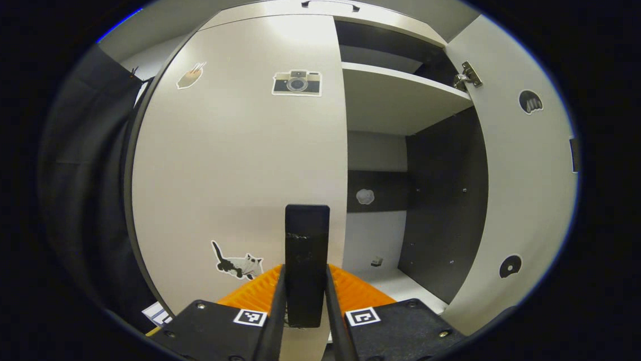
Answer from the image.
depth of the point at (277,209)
The camera is 0.154 m from the point at (277,209).

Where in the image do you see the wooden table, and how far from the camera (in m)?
The camera can't see the wooden table from here.

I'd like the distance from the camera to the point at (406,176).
Maybe 0.475 m.

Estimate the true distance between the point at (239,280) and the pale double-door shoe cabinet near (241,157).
They're about 0.143 m apart.

